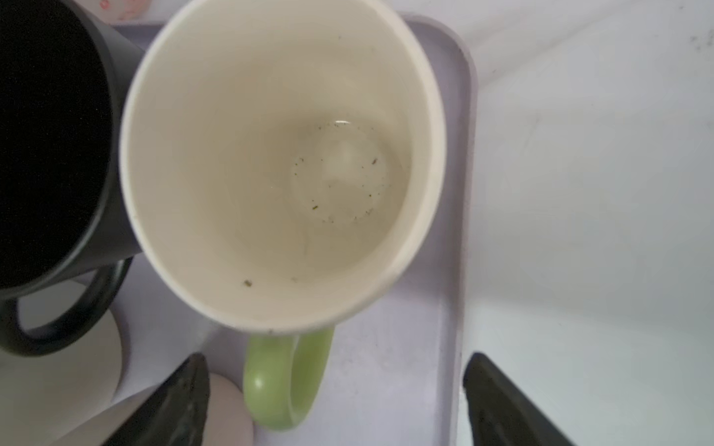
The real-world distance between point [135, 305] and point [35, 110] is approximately 0.118m.
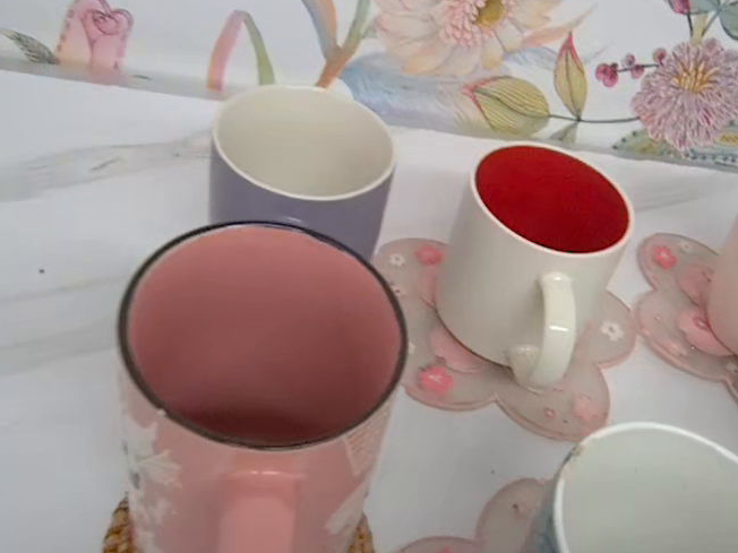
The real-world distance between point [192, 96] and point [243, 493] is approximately 0.439m.
